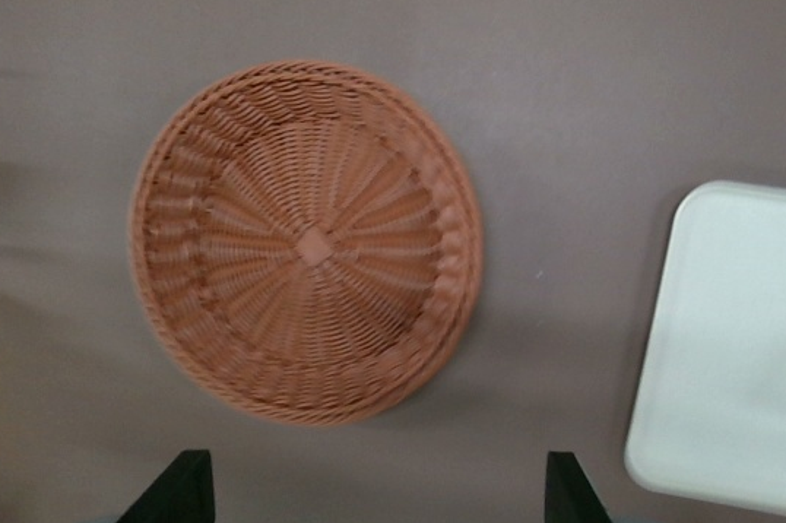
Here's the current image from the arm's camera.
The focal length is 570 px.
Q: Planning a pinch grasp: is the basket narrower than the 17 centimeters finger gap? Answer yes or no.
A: no
